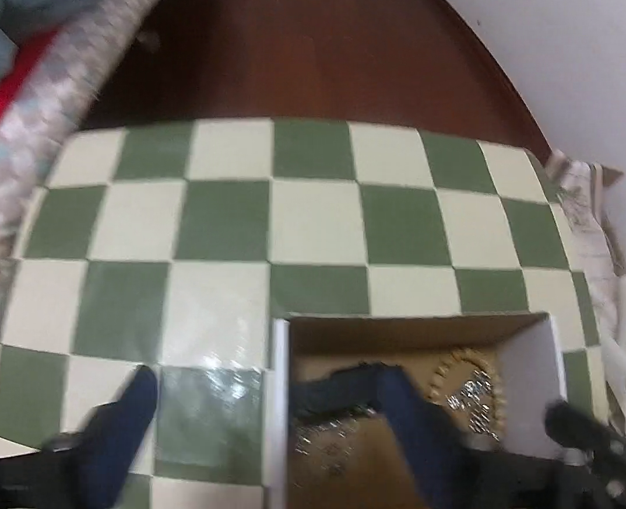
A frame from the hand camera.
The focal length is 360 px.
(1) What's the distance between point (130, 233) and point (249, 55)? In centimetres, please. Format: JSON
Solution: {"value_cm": 112.7}
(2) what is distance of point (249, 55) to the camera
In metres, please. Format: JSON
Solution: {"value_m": 1.144}
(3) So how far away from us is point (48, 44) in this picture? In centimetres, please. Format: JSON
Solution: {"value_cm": 37.5}
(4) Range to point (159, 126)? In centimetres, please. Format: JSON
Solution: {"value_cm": 32.9}
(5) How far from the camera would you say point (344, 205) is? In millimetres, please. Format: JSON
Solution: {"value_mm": 305}
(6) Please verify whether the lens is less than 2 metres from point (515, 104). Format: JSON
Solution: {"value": true}
